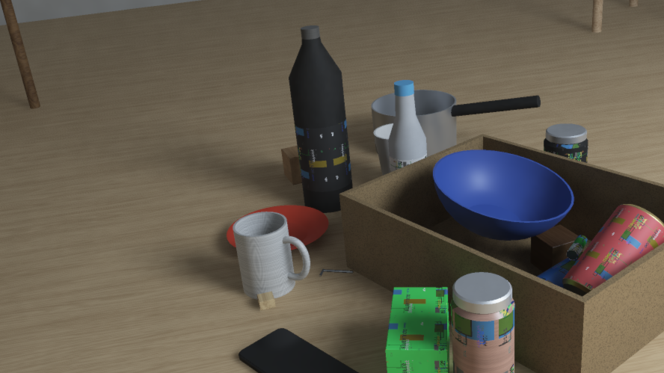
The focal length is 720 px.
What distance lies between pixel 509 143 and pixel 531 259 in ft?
0.674

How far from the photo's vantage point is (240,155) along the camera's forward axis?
1544mm

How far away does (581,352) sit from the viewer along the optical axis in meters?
0.755

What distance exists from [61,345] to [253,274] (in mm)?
270

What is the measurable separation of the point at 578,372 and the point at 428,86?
1190mm

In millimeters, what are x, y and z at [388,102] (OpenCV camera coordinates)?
(119, -176, 1522)

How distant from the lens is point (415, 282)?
95.0 cm

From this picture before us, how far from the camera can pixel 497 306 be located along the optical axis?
0.707 metres

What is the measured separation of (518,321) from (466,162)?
12.82 inches

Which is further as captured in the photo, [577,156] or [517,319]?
[577,156]

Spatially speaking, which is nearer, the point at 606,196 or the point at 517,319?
the point at 517,319

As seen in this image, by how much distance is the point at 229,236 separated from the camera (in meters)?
1.165

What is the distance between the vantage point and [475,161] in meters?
1.087

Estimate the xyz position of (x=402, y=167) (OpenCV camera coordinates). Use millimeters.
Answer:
(106, -28, 1091)

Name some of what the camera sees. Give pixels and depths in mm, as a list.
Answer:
- bowl (501,193): 1082 mm
- bottle (320,124): 1184 mm
- box (419,332): 783 mm
- jar (482,325): 712 mm

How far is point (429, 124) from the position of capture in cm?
138.5

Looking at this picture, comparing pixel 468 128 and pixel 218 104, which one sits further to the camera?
pixel 218 104

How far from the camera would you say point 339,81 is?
1.181 meters
